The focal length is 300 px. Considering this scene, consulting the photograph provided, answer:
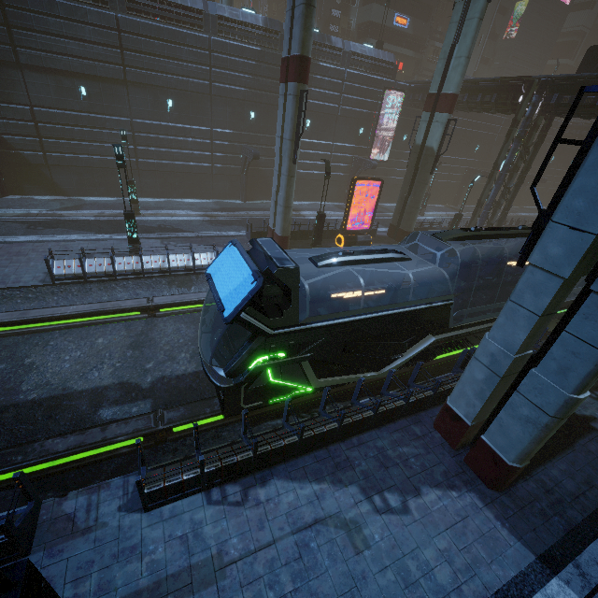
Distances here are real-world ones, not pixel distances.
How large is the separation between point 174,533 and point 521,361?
8713 millimetres

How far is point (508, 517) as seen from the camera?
738 cm

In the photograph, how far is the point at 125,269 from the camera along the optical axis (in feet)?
47.9

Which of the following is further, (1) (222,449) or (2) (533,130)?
(2) (533,130)

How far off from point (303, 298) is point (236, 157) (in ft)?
73.3

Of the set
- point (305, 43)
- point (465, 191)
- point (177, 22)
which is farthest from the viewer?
point (465, 191)

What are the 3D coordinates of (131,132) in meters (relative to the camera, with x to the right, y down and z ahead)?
(-13.09, -13.02, 23.34)

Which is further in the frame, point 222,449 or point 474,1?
point 474,1

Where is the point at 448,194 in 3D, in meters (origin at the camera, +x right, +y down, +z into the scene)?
(20.33, -14.21, 40.78)

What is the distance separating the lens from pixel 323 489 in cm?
738

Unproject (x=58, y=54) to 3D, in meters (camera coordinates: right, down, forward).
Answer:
(-15.87, -16.11, 19.72)

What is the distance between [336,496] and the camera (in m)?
7.27

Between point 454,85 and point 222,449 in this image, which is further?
point 454,85

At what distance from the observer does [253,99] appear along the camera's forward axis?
2541cm

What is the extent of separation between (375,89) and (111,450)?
34.7 metres

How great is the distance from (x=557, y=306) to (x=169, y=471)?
352 inches

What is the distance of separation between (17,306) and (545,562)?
19.4 metres

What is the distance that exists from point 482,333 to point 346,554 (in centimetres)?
940

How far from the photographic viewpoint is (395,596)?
5.85 metres

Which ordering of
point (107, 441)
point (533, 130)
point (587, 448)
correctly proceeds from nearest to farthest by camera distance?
point (107, 441)
point (587, 448)
point (533, 130)

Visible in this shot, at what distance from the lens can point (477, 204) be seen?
2544 cm

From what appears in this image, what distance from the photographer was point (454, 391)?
844 cm

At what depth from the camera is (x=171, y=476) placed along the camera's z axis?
6.28 m
